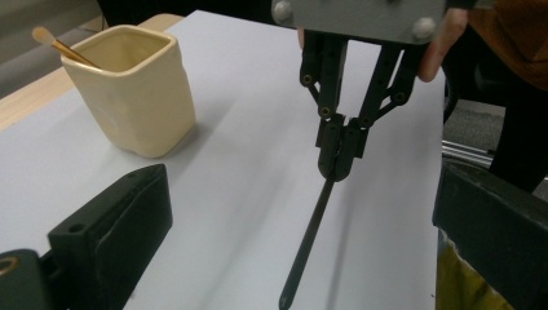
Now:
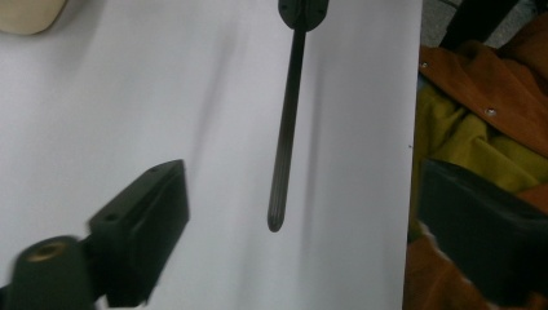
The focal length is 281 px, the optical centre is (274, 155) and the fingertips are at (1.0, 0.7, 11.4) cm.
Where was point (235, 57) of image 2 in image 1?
[284, 192]
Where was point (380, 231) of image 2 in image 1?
out of view
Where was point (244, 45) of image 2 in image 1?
[293, 184]
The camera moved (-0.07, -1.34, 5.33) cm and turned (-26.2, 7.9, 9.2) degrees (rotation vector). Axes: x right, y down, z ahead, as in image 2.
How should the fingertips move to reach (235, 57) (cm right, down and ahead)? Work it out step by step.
Match in image 1: (284, 192)
Lens distortion: small
Corrected for the turn = (284, 192) rotated by (26.2, -7.9, -9.2) degrees = (239, 61)
Parallax in x = 239 - 235 = 4 px, too small to triangulate
Depth ≈ 22.0 cm
Right of the camera = (x - centre x) · depth / focal length = (235 - 274) · 22.0 / 281 = -3.1 cm
Down from the camera = (y - centre y) · depth / focal length = (57 - 155) · 22.0 / 281 = -7.7 cm
From the fingertips = (right, down, depth) - fingertips = (-3.1, -7.7, 22.0) - (1.0, 0.7, 11.4) = (-4.1, -8.4, 10.6) cm
Between the fingers? no
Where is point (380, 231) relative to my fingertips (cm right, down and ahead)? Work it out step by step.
Match in image 1: out of view, so can't triangulate
Depth ≈ 18.8 cm
Right of the camera = (x - centre x) · depth / focal length = (380 - 274) · 18.8 / 281 = 7.1 cm
Down from the camera = (y - centre y) · depth / focal length = (231 - 155) · 18.8 / 281 = 5.1 cm
From the fingertips = (right, down, depth) - fingertips = (7.1, 5.1, 18.8) - (1.0, 0.7, 11.4) = (6.1, 4.4, 7.4) cm
Between the fingers? no
